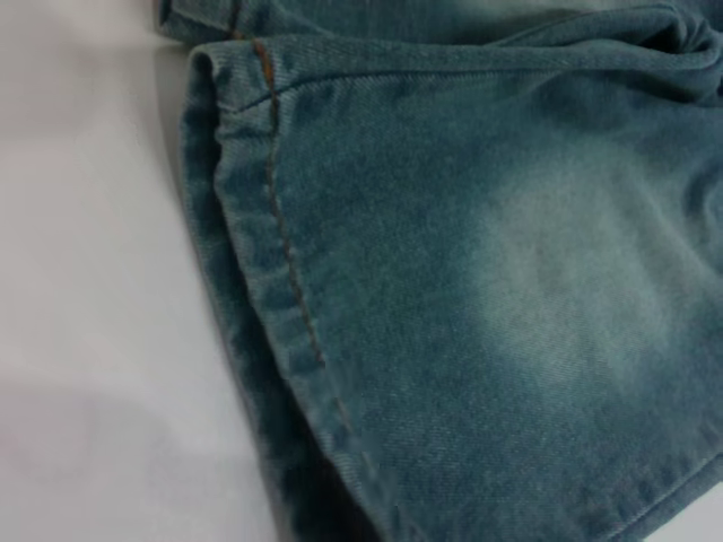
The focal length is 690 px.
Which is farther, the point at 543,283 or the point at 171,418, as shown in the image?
the point at 543,283

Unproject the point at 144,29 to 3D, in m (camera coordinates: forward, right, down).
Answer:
(0.164, -0.050, -0.058)

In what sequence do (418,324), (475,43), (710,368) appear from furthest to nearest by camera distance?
1. (710,368)
2. (475,43)
3. (418,324)

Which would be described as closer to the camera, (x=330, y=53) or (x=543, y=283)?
(x=330, y=53)

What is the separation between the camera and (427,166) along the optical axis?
0.207m

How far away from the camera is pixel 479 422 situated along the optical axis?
20.8 centimetres

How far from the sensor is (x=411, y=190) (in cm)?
20.3

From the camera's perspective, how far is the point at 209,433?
0.158m

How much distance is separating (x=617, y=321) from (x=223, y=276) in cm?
16.8

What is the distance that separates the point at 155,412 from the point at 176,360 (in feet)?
0.040

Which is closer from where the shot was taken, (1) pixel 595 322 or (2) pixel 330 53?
(2) pixel 330 53

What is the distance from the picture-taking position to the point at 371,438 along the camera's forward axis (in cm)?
18.0

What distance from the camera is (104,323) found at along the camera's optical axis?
5.81 inches

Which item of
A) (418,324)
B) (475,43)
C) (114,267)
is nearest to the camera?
(114,267)

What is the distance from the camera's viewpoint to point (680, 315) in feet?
0.984

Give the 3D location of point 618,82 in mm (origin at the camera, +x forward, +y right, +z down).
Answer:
(261, 99, -72)

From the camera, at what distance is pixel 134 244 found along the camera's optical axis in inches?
6.07

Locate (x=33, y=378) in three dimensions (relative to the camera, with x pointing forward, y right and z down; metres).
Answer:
(0.138, -0.064, 0.021)

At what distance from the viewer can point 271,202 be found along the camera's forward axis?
6.69 inches

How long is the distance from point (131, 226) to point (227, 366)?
0.039 metres

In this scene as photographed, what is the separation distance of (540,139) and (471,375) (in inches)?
3.70

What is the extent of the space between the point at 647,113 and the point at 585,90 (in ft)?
0.147

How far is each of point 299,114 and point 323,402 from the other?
0.071m
